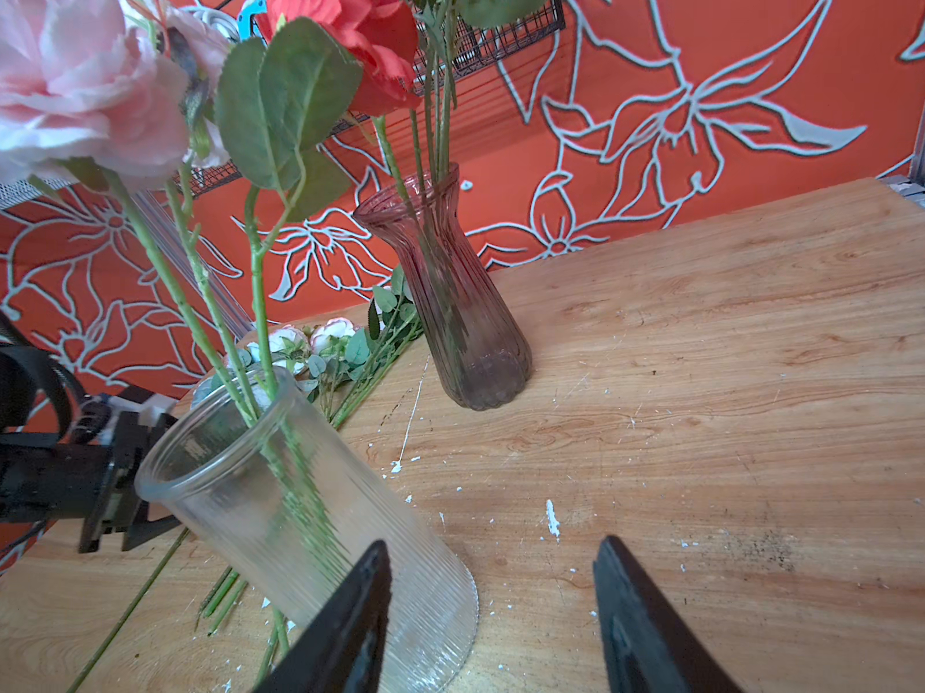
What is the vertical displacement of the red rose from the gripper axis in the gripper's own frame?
up: 125 mm
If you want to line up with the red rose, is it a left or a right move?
left
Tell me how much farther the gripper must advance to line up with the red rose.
153 mm
